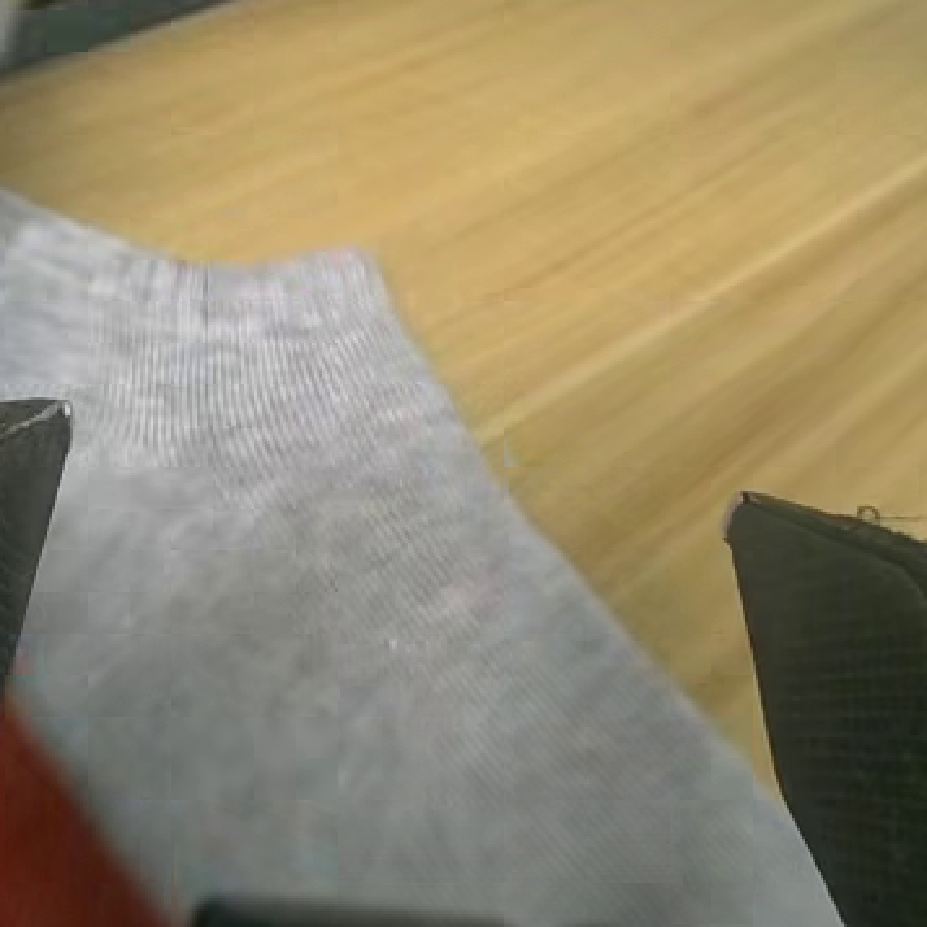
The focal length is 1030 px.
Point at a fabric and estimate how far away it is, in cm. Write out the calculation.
Position in the image: (318, 673)
Edges: (93, 812), (509, 501)
Apparent size = sqrt((509 - 93)^2 + (812 - 501)^2) = 519 px
True size ≈ 8.0 cm
Depth = focal length * true size / apparent size = 1030 * 8.0 / 519 = 15.9 cm
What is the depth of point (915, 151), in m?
0.215
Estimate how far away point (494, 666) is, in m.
0.154
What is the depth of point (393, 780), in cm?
14.3
